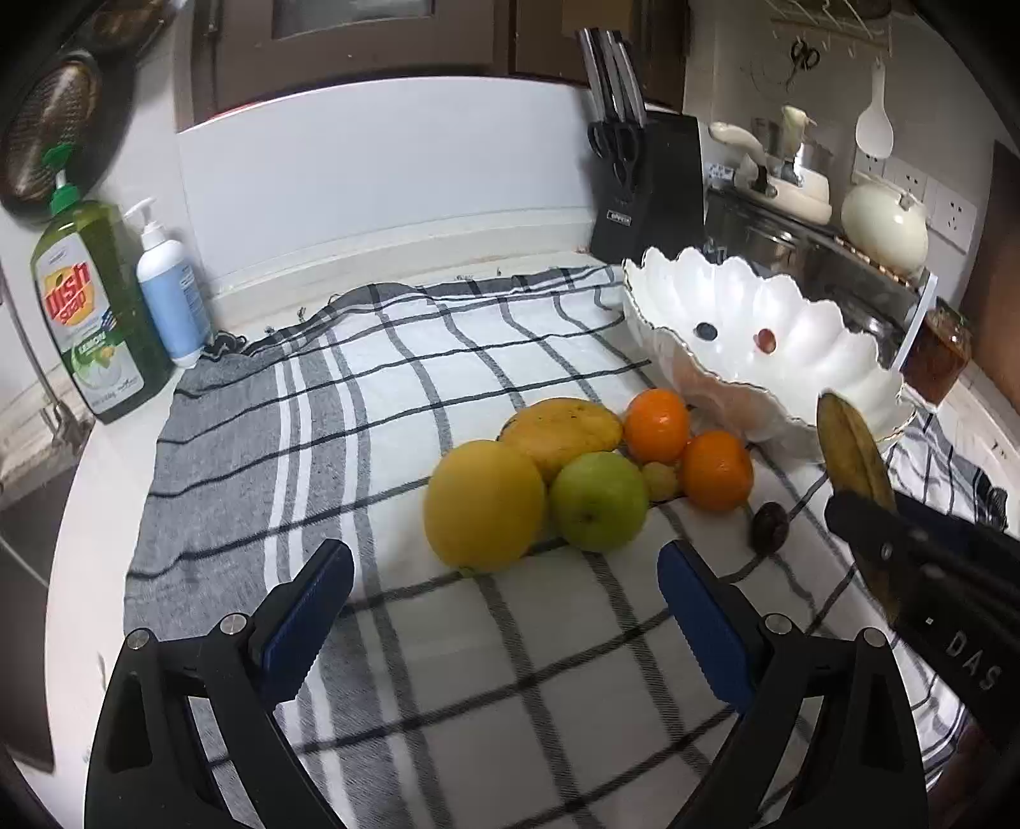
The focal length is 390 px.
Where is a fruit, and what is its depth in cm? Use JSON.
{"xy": [597, 499], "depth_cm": 16.9}
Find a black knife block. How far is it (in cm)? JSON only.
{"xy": [663, 211], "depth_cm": 41.2}
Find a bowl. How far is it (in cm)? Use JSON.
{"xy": [752, 352], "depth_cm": 33.0}
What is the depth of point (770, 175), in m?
0.384
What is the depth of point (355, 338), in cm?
33.3
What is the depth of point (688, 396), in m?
0.239
